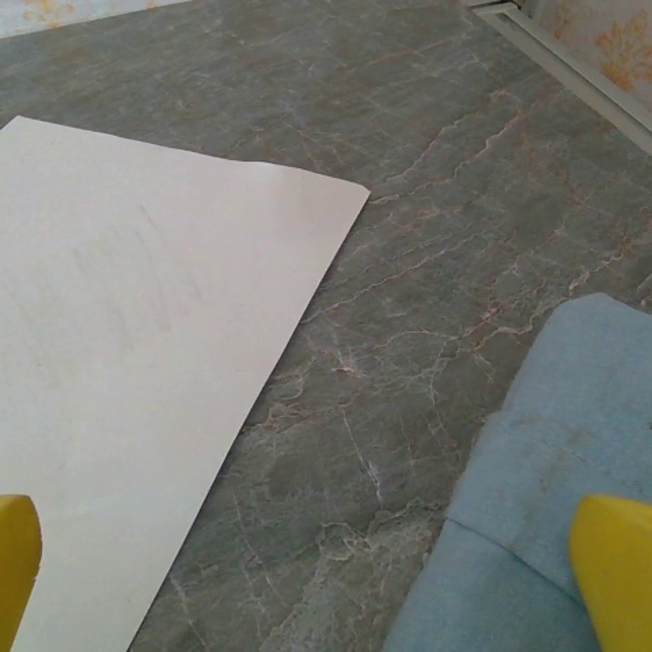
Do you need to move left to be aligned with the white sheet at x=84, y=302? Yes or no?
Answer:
yes
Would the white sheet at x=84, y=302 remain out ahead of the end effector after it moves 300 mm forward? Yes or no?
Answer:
no
